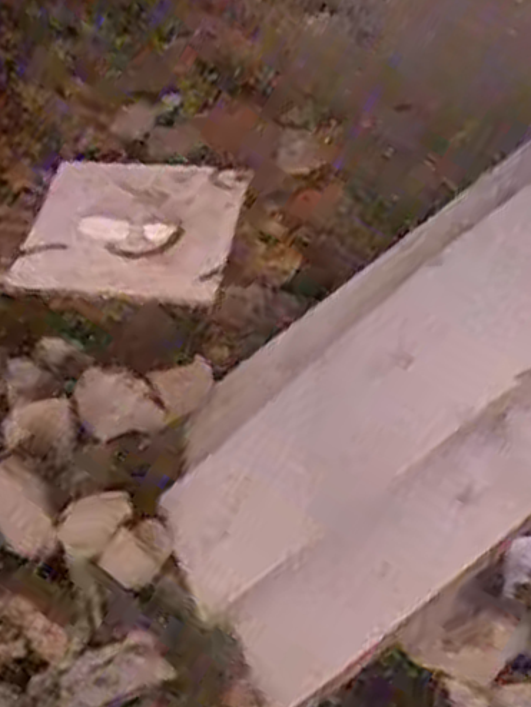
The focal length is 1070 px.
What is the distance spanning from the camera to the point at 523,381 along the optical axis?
0.549 metres

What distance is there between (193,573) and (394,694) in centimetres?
12.1

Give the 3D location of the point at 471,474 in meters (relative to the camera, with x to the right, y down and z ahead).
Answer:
(0.099, 0.060, 0.542)

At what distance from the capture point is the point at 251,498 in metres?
0.616

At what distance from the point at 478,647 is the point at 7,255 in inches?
19.49

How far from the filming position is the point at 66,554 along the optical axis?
594 millimetres

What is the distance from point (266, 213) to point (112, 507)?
360 mm

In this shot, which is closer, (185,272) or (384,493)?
(384,493)

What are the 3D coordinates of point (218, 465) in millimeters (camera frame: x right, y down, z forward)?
(-29, 68, 647)

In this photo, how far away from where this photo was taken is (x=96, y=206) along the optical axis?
0.901m

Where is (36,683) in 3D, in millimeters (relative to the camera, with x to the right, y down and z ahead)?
(-117, 170, 533)

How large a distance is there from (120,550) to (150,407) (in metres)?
0.134

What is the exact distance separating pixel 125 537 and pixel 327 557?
0.113 metres

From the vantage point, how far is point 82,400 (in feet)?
2.343

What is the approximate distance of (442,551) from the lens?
53.0 cm

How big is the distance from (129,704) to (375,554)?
5.71 inches

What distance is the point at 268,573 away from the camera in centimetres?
56.9

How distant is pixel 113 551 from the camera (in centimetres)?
58.9

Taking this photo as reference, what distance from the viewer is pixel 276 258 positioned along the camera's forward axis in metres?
0.863
